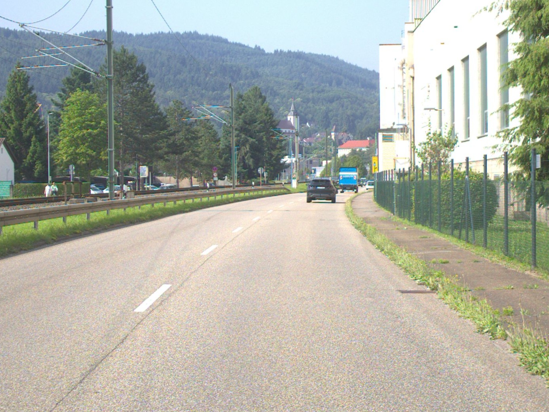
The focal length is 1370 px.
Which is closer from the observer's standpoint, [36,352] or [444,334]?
[36,352]

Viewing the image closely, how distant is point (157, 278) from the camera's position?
822 inches

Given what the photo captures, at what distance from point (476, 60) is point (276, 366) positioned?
57.3m

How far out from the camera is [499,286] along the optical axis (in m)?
18.4

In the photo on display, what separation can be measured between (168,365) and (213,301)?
227 inches

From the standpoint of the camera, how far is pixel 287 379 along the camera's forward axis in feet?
34.6

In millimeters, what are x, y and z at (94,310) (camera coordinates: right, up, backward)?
(-2068, -1195, -15738)

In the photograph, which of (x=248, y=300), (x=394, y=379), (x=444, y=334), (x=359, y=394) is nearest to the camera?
(x=359, y=394)

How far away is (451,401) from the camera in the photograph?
968 centimetres

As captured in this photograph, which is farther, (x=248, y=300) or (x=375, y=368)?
(x=248, y=300)

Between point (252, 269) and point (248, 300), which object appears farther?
point (252, 269)

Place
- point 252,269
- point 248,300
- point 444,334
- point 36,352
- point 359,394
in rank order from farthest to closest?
point 252,269
point 248,300
point 444,334
point 36,352
point 359,394

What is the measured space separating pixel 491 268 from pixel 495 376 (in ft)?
37.0

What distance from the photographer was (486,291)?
17.7m

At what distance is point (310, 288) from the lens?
19530 millimetres

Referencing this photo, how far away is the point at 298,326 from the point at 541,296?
386 cm

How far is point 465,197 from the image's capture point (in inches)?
1232

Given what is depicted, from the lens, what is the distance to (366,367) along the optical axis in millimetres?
11337

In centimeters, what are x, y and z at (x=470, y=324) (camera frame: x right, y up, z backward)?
(212, -127, -1478)

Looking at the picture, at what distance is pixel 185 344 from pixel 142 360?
3.61ft

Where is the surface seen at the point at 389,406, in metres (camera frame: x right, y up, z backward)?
(0.79, -1.36, -9.39)

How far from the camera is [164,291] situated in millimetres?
18442

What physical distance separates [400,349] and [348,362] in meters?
1.17
